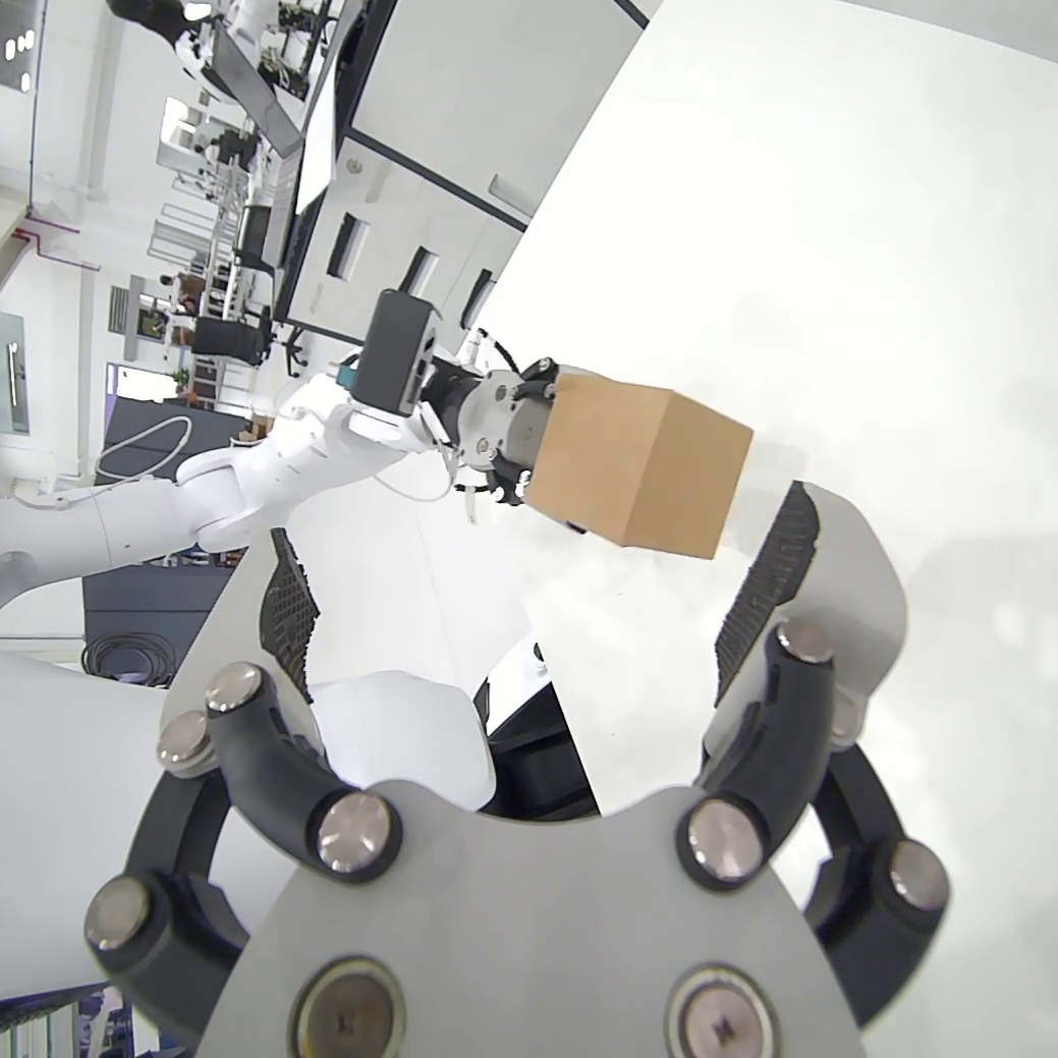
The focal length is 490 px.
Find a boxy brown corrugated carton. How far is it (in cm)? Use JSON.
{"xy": [635, 465], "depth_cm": 24.4}
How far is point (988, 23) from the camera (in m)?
0.842
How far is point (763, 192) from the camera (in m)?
0.395
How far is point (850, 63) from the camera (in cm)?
34.7
